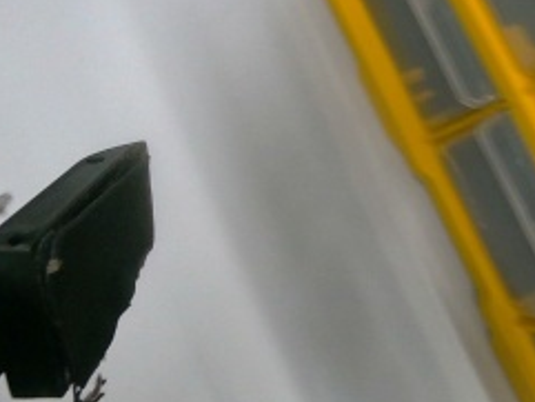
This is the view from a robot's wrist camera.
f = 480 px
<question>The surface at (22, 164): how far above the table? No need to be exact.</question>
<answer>Its height is 0 millimetres.</answer>
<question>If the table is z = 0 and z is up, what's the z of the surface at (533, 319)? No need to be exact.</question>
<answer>It's 40 millimetres up.</answer>
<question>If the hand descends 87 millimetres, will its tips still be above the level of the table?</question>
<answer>Yep.</answer>
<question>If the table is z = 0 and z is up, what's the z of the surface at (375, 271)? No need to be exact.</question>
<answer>It's 0 millimetres up.</answer>
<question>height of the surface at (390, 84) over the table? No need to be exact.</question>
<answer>It's 24 millimetres up.</answer>
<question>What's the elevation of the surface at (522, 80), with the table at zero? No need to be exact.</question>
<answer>Its height is 123 millimetres.</answer>
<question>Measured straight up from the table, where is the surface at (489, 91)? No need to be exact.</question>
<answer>Its height is 107 millimetres.</answer>
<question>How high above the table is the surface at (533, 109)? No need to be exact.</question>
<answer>Its height is 121 millimetres.</answer>
